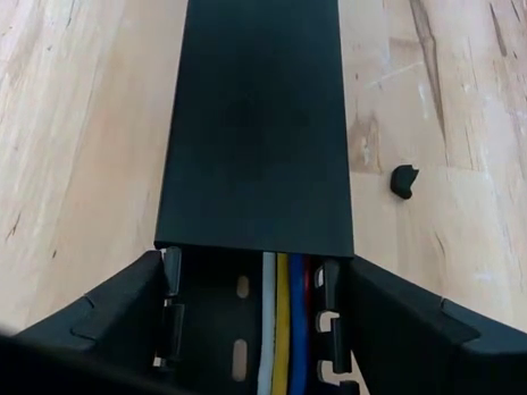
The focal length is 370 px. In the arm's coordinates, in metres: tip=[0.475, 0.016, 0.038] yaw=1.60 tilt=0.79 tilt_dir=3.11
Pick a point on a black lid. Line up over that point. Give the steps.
Black lid: pixel (257, 176)
Going straight down, the gripper lands at: (255, 272)
Offset right in the image ≈ -0.002 m
Offset up in the image ≈ 0.020 m
Image right, in the arm's axes = (cos(yaw), sin(yaw)) = (cos(1.60), sin(1.60)) = (-0.029, 1.000)
Image up, in the arm's axes = (-sin(yaw), cos(yaw)) = (-1.000, -0.029)
Move = offset right * image right + offset up * image up = -0.002 * (-0.029, 1.000) + 0.020 * (-1.000, -0.029) = (-0.020, -0.003) m
Target = tip + move = (0.475, 0.016) + (-0.020, -0.003) = (0.455, 0.013) m
Distance to move = sqrt((-0.020)^2 + (-0.003)^2) = 0.02022 m
Already lined up (within 0.02 m)? 0.02022 >= 0.02, so no
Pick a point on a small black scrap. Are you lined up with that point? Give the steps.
Small black scrap: pixel (403, 177)
Going straight down, the gripper lands at: (255, 272)
Offset right in the image ≈ 0.067 m
Offset up in the image ≈ 0.048 m
Image right, in the arm's axes = (cos(yaw), sin(yaw)) = (cos(1.60), sin(1.60)) = (-0.029, 1.000)
Image up, in the arm's axes = (-sin(yaw), cos(yaw)) = (-1.000, -0.029)
Move = offset right * image right + offset up * image up = 0.067 * (-0.029, 1.000) + 0.048 * (-1.000, -0.029) = (-0.050, 0.066) m
Target = tip + move = (0.475, 0.016) + (-0.050, 0.066) = (0.425, 0.082) m
Distance to move = sqrt((-0.050)^2 + 0.066^2) = 0.083 m
Lined up (within 0.02 m)? 0.083 >= 0.02, so no
